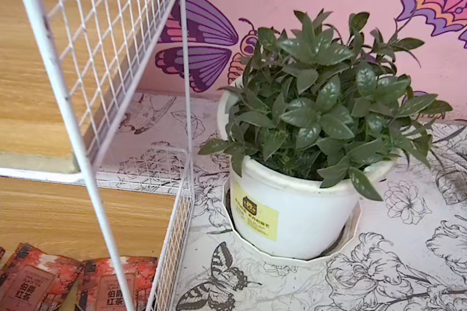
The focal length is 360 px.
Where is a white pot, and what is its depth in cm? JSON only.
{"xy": [292, 216], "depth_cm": 33.1}
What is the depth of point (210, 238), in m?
0.426
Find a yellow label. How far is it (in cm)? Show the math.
Pixel: (256, 216)
Opposite edges: (231, 195), (277, 229)
Span in pixels = sqrt((277 - 231)^2 + (229 - 195)^2) = 57 px
Real span ≈ 6.0 cm
Depth = focal length * real span / span in pixels = 360 * 6.0 / 57 = 37.9 cm
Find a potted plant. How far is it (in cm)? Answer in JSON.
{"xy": [321, 110], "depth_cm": 25.4}
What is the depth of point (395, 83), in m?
0.250
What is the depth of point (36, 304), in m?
0.358
